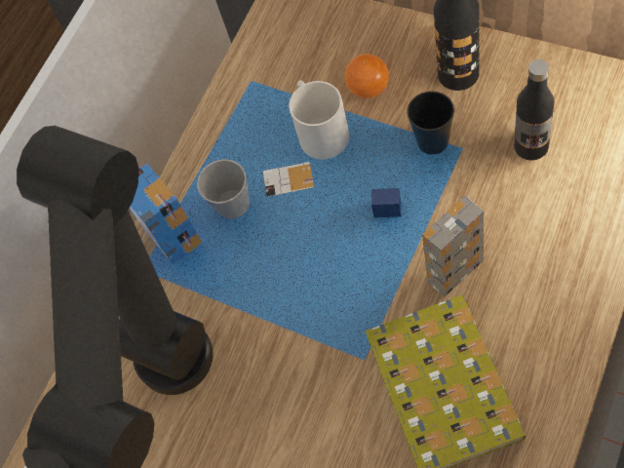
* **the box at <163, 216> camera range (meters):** 1.57
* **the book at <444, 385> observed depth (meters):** 1.50
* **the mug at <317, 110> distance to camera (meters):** 1.76
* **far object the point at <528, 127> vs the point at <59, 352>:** point at <528, 127>
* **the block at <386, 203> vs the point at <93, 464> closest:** point at <93, 464>
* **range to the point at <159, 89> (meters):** 2.03
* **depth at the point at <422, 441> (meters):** 1.46
